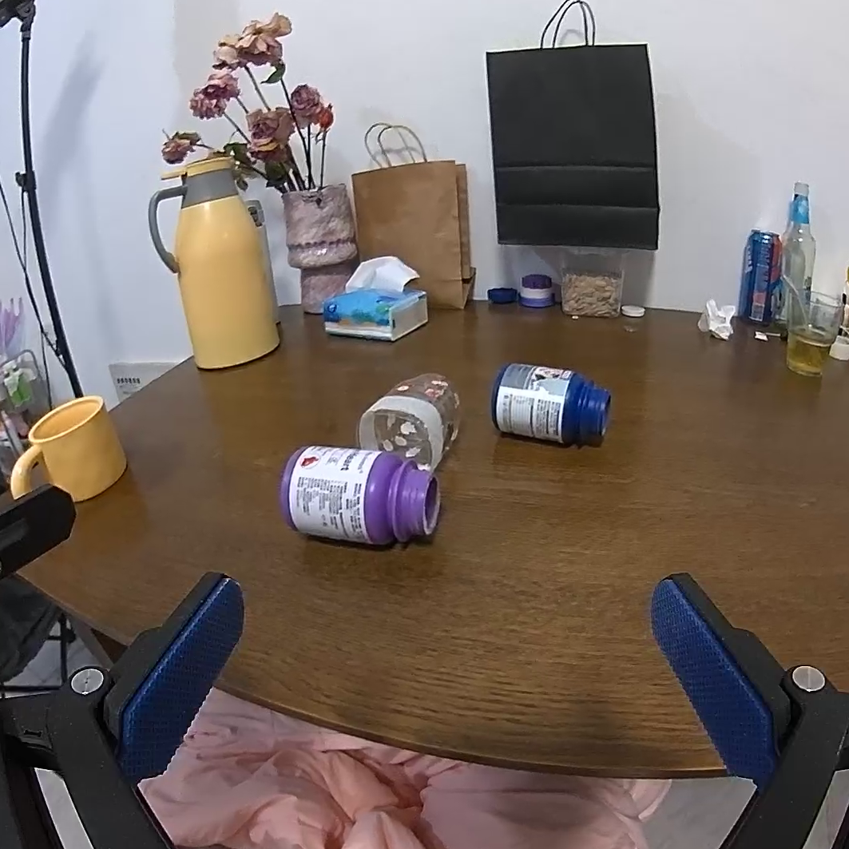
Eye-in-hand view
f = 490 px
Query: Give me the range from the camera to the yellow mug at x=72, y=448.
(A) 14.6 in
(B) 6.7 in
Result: A
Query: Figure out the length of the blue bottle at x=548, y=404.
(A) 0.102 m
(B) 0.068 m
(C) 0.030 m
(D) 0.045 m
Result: A
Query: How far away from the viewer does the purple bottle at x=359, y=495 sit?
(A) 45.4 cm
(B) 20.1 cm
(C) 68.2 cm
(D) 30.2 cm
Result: D
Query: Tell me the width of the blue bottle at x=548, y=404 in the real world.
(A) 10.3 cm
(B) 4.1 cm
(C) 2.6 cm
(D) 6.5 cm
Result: D
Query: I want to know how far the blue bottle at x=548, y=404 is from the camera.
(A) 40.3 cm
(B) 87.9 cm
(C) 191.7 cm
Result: A
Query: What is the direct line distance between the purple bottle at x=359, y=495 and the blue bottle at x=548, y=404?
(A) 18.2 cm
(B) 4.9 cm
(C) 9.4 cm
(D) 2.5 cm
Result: A
